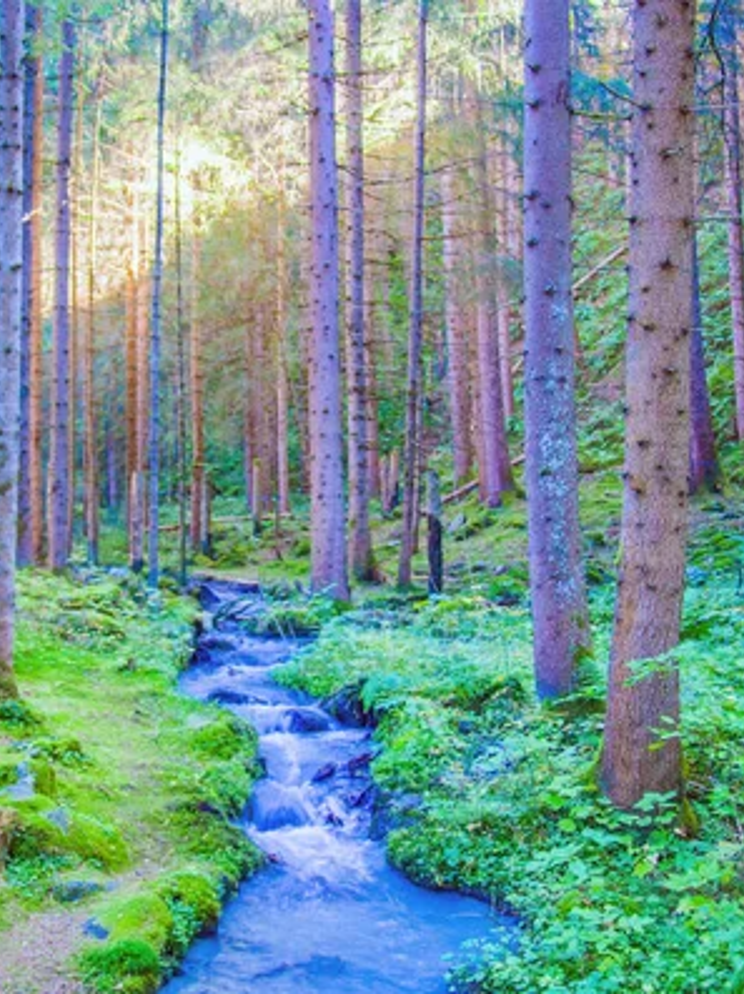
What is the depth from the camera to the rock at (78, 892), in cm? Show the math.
Opposite edges: (52, 891), (104, 890)
Actual size across the view ≈ 31.6 cm
Size in pixels = √((104 − 52)² + (891 − 890)²) = 52 px
Focal length ≈ 930 px
Depth = focal length × actual size ÷ size in pixels = 930 × 31.6 ÷ 52 = 565.2 cm
